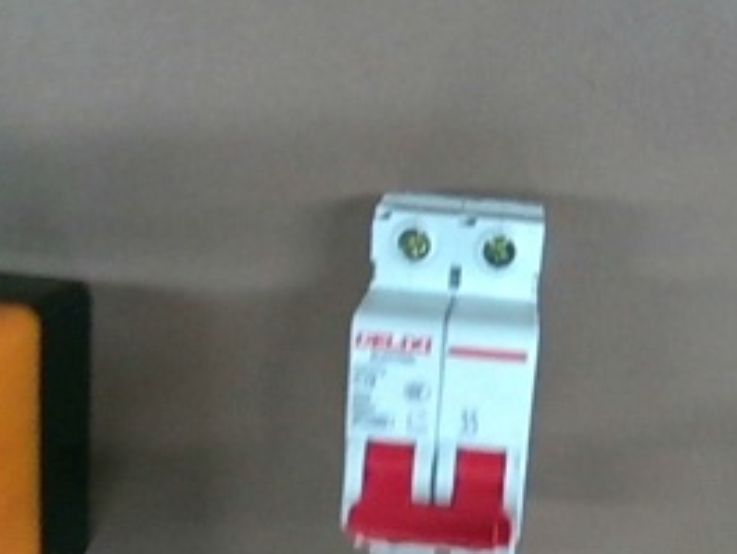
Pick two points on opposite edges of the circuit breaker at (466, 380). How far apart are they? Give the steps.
Physical size ≈ 3.6 cm
Edge pixels: (349, 372), (535, 386)
Size in the image = √((535 - 349)² + (386 - 372)²) = 187 px
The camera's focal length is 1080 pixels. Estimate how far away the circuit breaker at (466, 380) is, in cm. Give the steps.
Distance = focal length · physical size / size in the image = 1080 · 3.6 / 187 = 20.8 cm
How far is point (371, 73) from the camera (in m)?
0.259
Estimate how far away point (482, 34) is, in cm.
25.6
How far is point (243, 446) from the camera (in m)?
0.280
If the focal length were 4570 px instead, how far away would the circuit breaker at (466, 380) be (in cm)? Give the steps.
Distance = focal length · physical size / size in the image = 4570 · 3.6 / 187 = 88.0 cm
